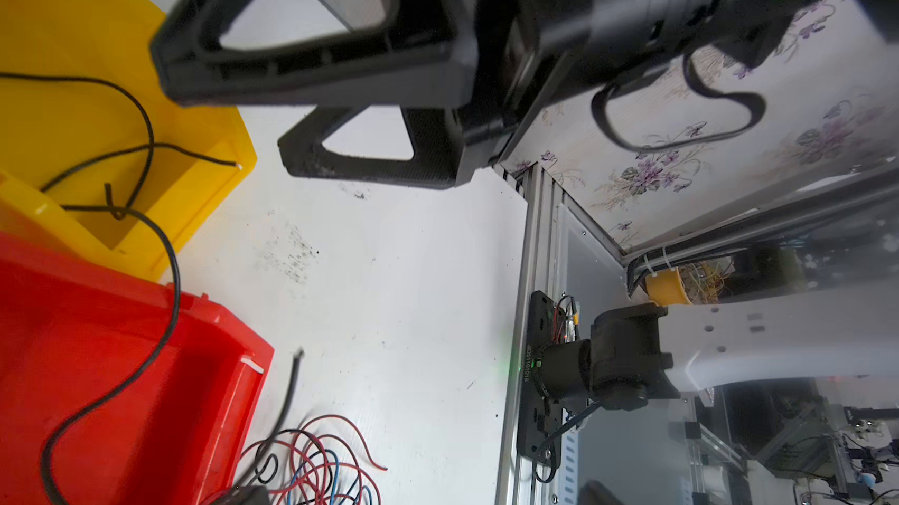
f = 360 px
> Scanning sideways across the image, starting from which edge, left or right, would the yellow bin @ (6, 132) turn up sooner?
left
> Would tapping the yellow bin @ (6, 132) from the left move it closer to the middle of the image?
yes
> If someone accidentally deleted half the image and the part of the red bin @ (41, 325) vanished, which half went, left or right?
left
